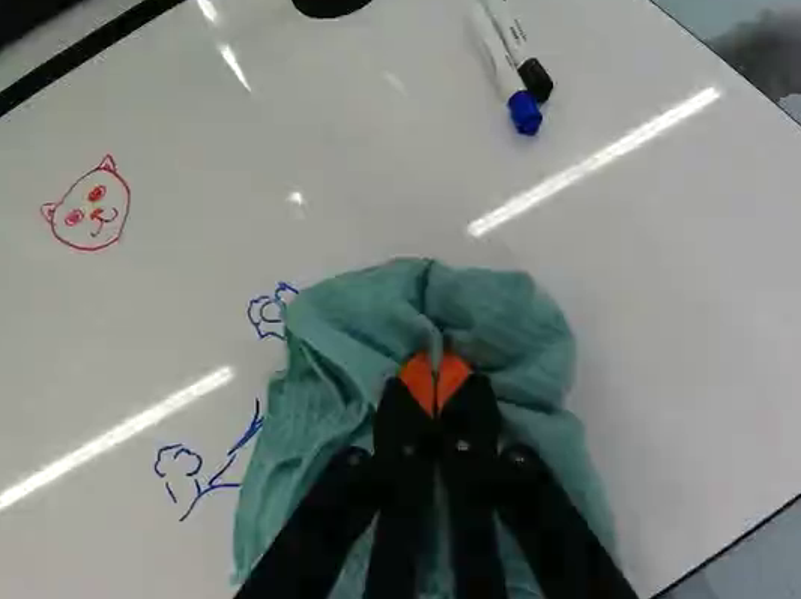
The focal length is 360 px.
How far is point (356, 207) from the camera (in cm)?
26.1
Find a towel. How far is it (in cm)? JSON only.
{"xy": [519, 326], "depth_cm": 17.8}
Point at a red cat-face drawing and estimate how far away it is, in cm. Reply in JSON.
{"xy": [90, 210], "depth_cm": 29.3}
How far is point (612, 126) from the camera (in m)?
0.251
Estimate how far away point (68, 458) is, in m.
0.235
